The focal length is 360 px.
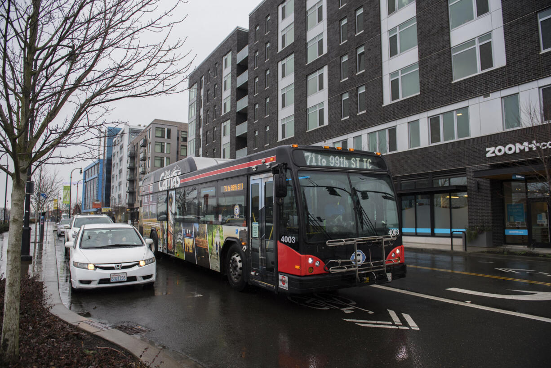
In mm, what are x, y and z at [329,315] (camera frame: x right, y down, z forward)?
(920, 2257, 6246)

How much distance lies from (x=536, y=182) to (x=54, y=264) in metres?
20.1

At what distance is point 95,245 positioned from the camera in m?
8.66

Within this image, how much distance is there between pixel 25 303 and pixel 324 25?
28014 millimetres

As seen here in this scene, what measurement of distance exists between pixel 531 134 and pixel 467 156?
3294mm

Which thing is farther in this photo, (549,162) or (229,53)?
(229,53)

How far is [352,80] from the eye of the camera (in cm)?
2569

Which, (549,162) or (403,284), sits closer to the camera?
(403,284)

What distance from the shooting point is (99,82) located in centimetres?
435

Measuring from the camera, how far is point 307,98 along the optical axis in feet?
98.7

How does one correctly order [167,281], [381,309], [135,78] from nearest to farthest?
[135,78] < [381,309] < [167,281]

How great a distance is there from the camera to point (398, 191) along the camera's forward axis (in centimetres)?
2180

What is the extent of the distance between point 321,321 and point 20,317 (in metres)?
4.38

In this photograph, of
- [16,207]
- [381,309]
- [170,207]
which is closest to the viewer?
[16,207]

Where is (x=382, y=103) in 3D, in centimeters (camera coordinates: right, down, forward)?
(687, -515, 2345)

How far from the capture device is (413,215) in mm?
22453

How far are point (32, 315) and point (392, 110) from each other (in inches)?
852

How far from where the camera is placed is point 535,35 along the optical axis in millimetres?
16281

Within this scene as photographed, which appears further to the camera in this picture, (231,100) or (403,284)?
(231,100)

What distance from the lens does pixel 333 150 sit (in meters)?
7.06

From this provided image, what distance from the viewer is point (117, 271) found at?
782 cm

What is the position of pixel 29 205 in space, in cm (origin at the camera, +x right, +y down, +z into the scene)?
(-1002, 88, 1484)

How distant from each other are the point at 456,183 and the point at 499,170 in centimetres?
343
